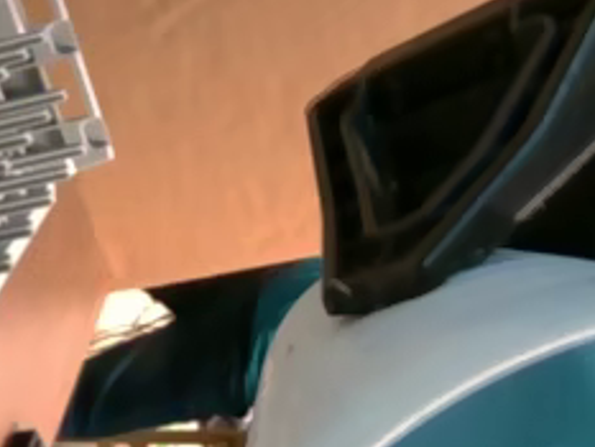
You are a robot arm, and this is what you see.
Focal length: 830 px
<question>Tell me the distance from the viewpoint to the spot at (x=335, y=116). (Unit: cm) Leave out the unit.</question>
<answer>15.0</answer>
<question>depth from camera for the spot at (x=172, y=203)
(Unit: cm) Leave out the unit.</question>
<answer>98.5</answer>
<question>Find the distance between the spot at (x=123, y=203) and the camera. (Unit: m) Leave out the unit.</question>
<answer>0.985</answer>
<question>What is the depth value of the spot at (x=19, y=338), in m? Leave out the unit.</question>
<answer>0.751</answer>
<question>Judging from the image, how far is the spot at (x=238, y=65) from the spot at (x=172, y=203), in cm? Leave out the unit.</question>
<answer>18.7</answer>
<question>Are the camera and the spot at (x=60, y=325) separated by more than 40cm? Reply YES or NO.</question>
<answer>YES</answer>
